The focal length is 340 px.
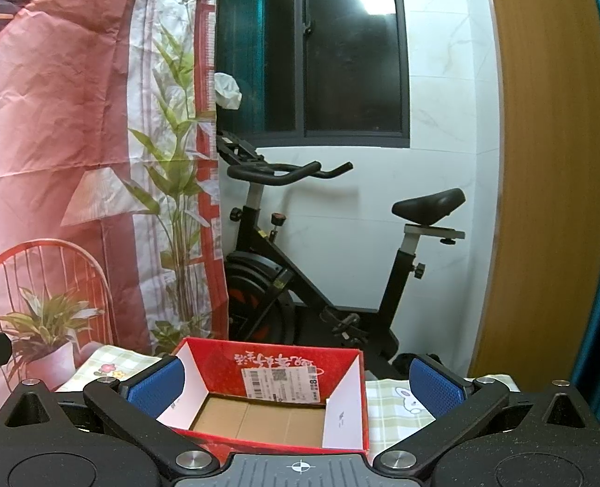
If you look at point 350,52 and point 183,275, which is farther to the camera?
point 350,52

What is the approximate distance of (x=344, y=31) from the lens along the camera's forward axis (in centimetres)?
143.9

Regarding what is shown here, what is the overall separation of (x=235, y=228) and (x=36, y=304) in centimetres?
87.8

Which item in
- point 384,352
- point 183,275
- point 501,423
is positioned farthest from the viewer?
point 384,352

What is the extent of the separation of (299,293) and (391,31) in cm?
125.6

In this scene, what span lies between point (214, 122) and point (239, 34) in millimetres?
942

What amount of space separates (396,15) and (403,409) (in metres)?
1.573

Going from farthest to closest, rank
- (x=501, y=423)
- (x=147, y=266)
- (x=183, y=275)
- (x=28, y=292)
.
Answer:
1. (x=183, y=275)
2. (x=147, y=266)
3. (x=28, y=292)
4. (x=501, y=423)

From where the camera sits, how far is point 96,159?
71.8 centimetres

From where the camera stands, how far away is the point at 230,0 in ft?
5.405

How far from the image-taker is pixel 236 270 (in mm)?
1353

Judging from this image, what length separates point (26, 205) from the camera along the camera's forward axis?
0.549 metres

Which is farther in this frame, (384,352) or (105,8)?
(384,352)

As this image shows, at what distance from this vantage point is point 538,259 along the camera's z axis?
2.206 ft

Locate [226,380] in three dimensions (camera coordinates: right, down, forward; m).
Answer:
(-0.133, 0.245, 0.581)

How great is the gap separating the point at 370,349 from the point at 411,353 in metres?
0.355

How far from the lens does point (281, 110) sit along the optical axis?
1.651 meters

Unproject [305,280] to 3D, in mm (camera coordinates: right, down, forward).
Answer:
(22, 137, 1288)

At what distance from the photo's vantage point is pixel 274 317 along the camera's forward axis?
1346 mm

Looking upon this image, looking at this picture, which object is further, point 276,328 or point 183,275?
point 276,328

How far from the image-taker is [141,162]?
86.0 centimetres

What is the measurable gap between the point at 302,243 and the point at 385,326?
21.93 inches

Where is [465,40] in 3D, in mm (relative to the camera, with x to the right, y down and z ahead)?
(664, -841, 1118)
